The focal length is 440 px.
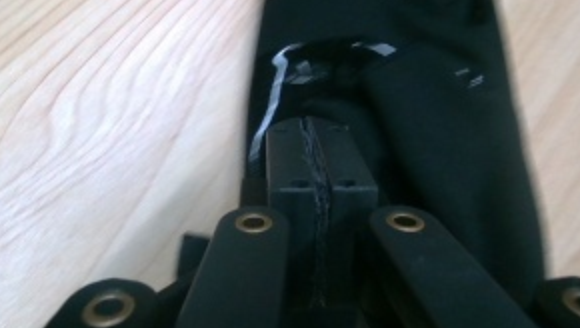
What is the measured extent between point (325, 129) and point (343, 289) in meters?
0.04

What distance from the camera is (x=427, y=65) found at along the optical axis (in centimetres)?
15.8

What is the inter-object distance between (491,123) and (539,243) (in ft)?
0.14

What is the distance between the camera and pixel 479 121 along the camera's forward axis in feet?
0.50

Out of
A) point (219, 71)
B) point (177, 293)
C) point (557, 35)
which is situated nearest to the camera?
point (177, 293)

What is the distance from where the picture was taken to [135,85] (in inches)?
5.47

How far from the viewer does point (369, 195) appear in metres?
0.09

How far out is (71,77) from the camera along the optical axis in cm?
13.5

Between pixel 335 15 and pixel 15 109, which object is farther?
pixel 335 15

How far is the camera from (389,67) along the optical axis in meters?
0.15

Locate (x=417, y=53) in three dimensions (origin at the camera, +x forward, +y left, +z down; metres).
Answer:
(0.159, -0.046, -0.040)

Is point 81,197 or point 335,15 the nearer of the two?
point 81,197

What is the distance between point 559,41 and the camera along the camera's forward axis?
192 millimetres

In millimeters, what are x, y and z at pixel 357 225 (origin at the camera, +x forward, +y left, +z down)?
(86, -13, 12)

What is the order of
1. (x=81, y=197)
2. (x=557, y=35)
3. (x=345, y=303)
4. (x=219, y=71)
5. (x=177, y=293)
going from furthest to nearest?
(x=557, y=35) → (x=219, y=71) → (x=81, y=197) → (x=345, y=303) → (x=177, y=293)

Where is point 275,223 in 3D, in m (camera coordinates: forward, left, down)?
(0.078, 0.003, 0.011)

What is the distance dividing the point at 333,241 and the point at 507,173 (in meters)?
0.09

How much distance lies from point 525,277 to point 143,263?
0.11m

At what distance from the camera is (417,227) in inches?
3.05

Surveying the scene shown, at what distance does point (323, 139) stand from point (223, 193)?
41mm

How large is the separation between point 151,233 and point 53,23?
0.08 meters

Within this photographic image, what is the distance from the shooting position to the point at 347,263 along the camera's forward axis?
8.8 cm

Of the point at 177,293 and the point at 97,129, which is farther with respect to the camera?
the point at 97,129
